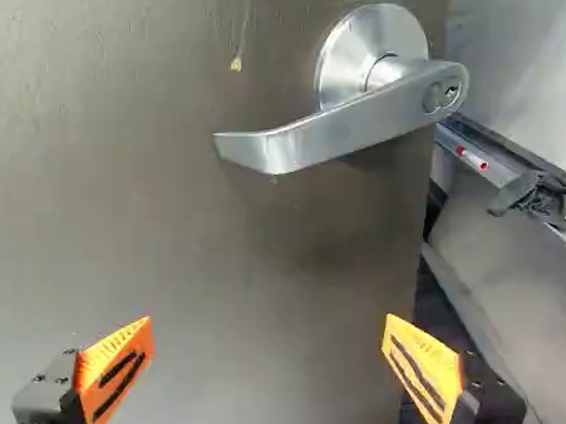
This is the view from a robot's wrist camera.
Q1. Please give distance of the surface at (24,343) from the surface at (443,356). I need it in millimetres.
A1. 314mm

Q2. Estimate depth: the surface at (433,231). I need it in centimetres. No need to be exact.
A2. 132cm

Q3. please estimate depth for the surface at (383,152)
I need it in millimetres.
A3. 312mm

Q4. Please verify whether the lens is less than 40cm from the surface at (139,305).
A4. yep

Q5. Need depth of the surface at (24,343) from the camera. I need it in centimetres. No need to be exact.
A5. 23cm

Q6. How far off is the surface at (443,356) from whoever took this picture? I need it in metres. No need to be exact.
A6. 0.13m

